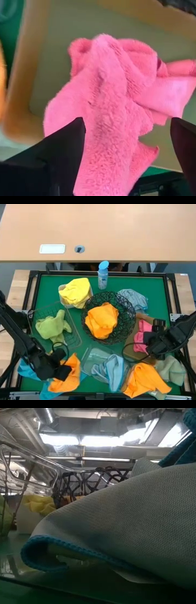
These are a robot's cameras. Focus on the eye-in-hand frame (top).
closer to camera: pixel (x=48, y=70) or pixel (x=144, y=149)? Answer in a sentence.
Comparing pixel (x=48, y=70) and pixel (x=144, y=149), the smaller distance from the camera belongs to pixel (x=144, y=149).
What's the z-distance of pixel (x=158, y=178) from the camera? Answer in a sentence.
From the viewpoint of this photo, pixel (x=158, y=178) is 29.3 centimetres away.
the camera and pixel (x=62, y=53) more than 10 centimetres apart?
yes
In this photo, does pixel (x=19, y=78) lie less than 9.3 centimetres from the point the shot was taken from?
no
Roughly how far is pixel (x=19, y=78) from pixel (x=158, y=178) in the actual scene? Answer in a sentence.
The straight-line distance between pixel (x=19, y=78) and pixel (x=158, y=178) is 26.4 centimetres.
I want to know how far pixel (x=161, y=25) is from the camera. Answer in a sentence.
Pixel (x=161, y=25) sits 23.9 centimetres from the camera.
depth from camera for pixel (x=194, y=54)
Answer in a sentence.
Seen from the camera, pixel (x=194, y=54) lies at a depth of 25.6 centimetres.
